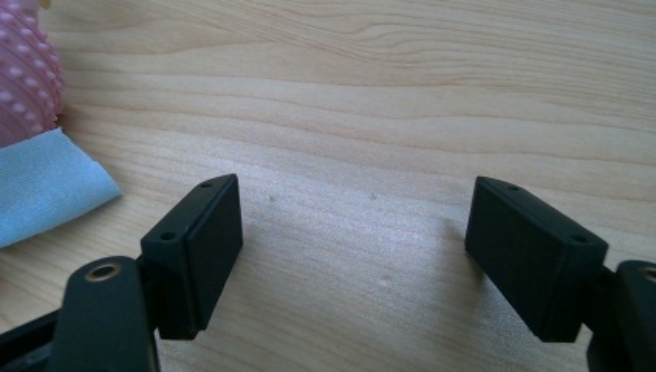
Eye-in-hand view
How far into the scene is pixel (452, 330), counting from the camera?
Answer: 3.5 inches
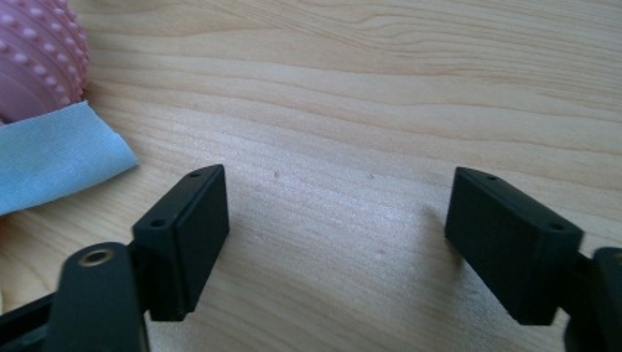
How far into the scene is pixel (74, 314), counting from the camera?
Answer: 1.9 inches
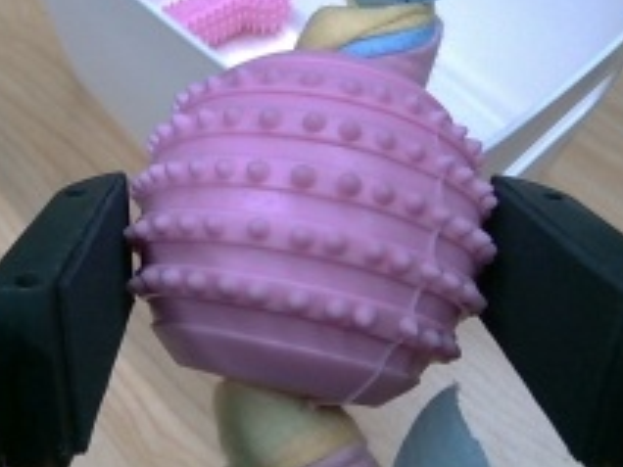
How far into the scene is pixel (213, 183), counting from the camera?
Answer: 3.2 inches
